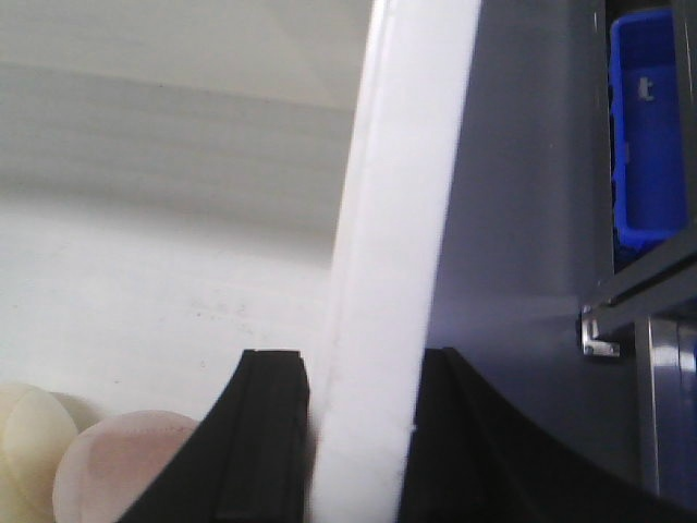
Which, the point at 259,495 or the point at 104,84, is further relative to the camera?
the point at 104,84

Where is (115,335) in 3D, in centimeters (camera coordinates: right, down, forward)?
(-13.6, 5.4, 31.7)

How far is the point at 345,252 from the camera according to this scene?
96 millimetres

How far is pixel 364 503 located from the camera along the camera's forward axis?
0.083 meters

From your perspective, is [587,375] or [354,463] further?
[587,375]

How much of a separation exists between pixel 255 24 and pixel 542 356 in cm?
96.1

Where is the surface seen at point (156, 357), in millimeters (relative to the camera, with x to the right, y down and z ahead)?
(-110, 66, 310)

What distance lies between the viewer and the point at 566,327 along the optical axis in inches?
41.11

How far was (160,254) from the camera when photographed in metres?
0.322

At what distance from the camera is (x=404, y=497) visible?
79 mm

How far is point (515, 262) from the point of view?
1.093 meters

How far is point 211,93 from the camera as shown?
1.083ft

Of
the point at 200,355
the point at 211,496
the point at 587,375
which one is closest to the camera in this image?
the point at 211,496

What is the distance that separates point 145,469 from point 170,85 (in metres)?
0.220

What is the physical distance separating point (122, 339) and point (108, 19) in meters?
0.174

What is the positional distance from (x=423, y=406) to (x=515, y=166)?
3.610 ft

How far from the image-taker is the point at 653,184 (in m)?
1.077

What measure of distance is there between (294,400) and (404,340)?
0.071 feet

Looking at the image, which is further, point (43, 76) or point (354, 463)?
point (43, 76)

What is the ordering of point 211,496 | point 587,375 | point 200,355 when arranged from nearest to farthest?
point 211,496 → point 200,355 → point 587,375

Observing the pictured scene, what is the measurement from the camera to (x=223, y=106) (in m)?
0.328

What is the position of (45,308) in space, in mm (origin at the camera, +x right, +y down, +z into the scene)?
(-182, 39, 326)

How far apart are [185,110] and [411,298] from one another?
0.278 metres
